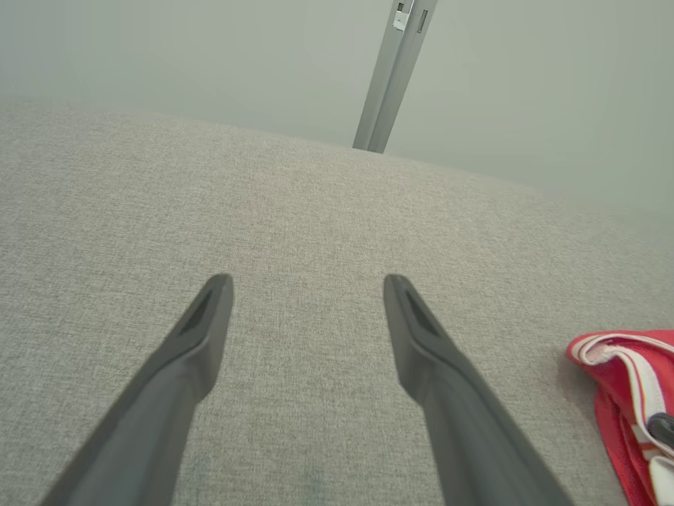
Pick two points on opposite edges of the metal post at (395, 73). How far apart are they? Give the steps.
Physical span ≈ 7.3 cm
Opposite edges: (374, 66), (410, 79)
Span in the image = √((410 − 374)² + (79 − 66)²) = 38 px
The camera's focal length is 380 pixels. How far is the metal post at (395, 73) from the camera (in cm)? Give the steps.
Depth = focal length × physical span / span in the image = 380 × 7.3 / 38 = 73.0 cm
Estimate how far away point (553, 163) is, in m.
0.790
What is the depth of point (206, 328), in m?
0.083
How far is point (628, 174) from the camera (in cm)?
80.4
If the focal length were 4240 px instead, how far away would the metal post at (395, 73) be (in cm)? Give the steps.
Depth = focal length × physical span / span in the image = 4240 × 7.3 / 38 = 814.5 cm
